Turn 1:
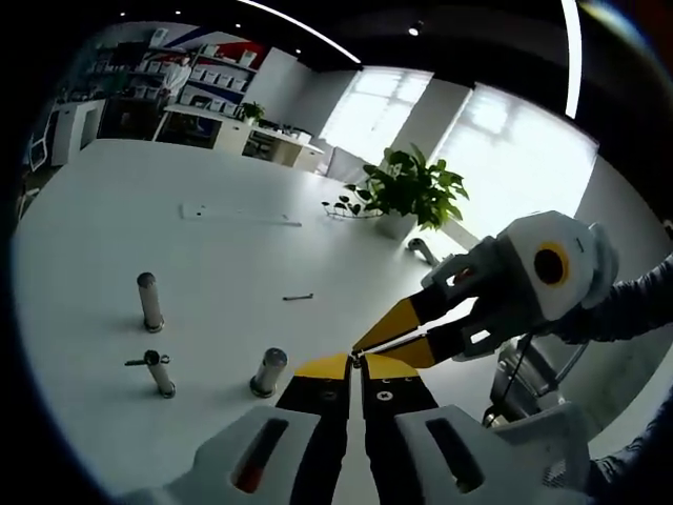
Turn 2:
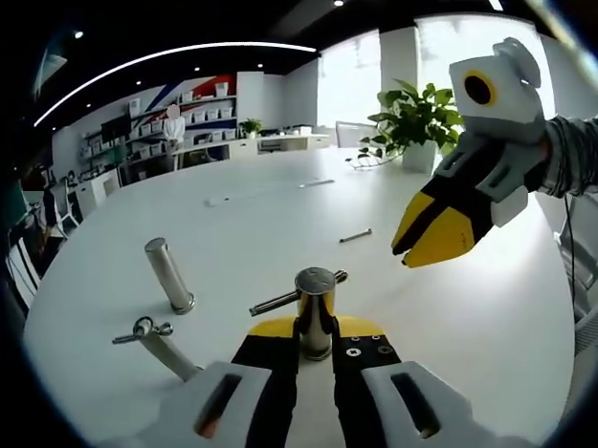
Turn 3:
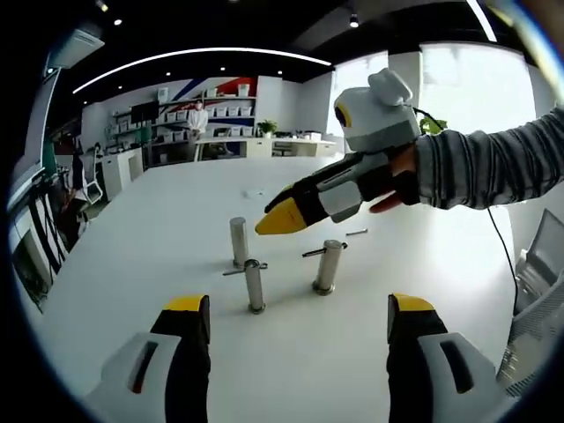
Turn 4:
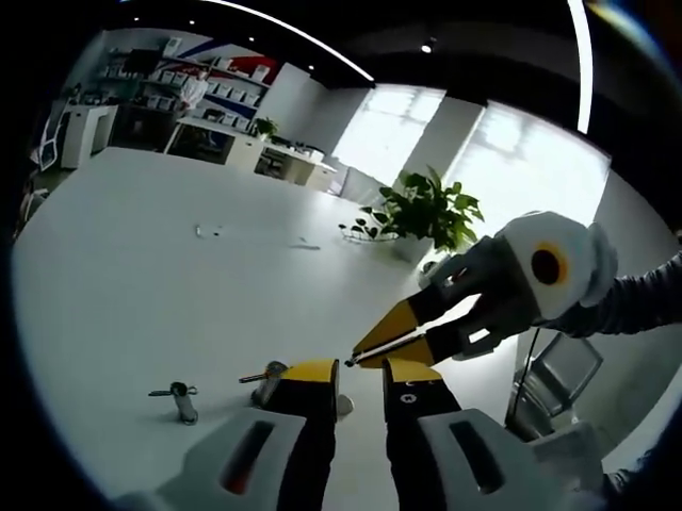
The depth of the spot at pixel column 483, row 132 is 218.1 cm.
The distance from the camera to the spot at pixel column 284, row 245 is 48.1 cm.
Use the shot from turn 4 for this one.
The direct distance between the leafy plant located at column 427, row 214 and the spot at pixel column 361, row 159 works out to 320.8 cm.
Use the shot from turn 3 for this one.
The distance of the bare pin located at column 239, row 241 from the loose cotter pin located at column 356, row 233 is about 21.4 cm.
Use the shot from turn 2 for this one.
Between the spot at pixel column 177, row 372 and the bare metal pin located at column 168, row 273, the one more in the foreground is the spot at pixel column 177, row 372.
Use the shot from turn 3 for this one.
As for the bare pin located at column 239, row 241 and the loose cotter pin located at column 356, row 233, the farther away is the loose cotter pin.
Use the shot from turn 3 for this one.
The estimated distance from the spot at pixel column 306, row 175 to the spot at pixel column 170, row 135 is 509.8 cm.
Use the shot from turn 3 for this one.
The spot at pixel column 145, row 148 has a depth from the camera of 361.9 cm.
